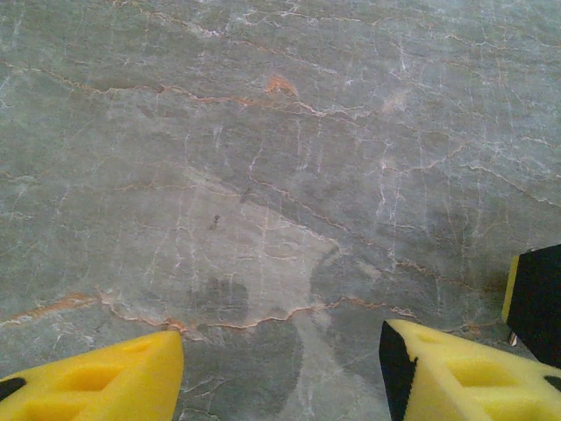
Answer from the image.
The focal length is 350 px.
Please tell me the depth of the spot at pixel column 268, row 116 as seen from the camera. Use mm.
Approximately 205 millimetres.
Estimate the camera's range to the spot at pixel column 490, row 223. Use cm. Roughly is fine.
Looks like 21 centimetres.
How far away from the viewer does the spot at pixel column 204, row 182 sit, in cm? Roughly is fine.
It's roughly 19 centimetres from the lens.
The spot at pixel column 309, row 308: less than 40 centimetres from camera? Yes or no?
yes
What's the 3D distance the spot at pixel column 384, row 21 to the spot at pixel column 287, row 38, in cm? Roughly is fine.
Straight line: 7 centimetres.
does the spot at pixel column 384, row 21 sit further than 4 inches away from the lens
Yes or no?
yes
